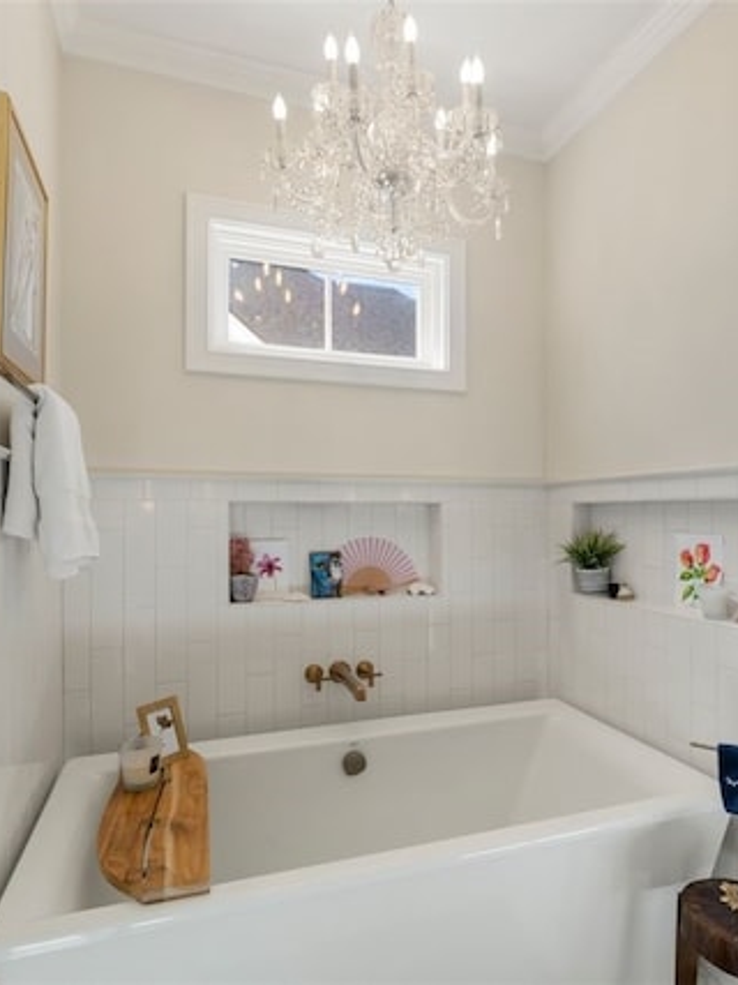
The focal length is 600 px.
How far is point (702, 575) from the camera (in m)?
1.931
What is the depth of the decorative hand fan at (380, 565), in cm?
238.5
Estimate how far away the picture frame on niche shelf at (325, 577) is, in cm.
231.6
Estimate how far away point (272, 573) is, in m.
2.270
